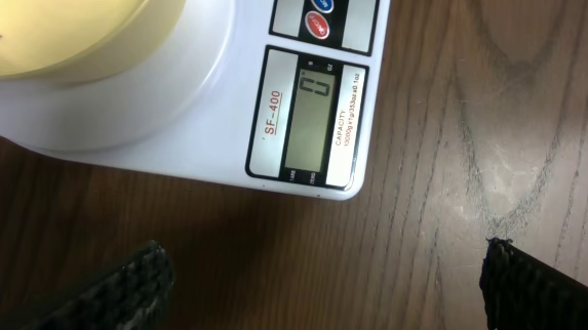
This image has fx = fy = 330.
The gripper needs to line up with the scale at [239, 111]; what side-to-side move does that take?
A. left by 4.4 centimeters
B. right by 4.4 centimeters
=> A
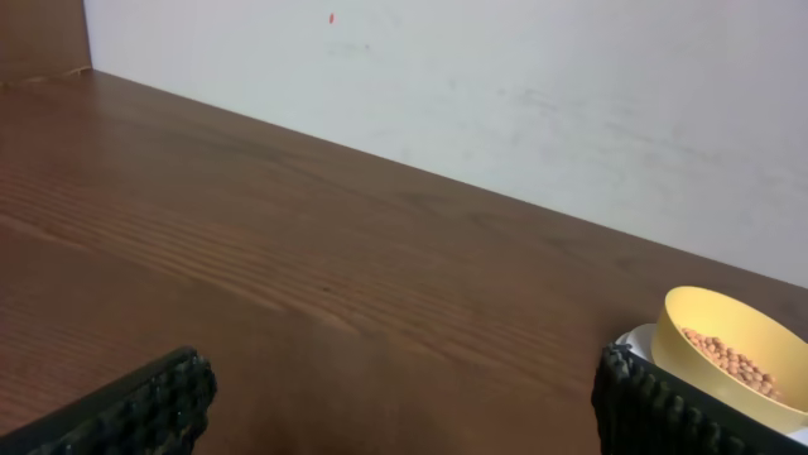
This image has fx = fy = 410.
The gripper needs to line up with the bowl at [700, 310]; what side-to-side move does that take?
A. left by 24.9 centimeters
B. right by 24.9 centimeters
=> B
